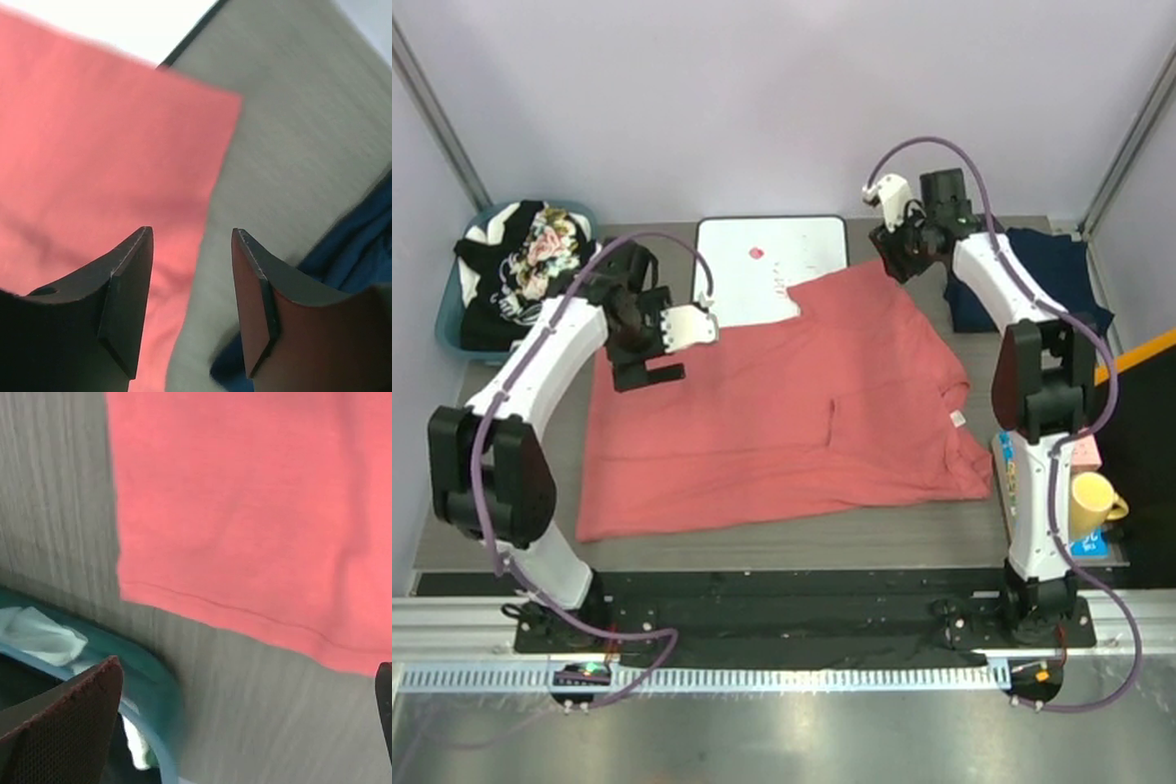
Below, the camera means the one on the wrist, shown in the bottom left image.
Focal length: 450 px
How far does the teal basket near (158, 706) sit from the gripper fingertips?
Around 0.202 meters to the teal basket near (158, 706).
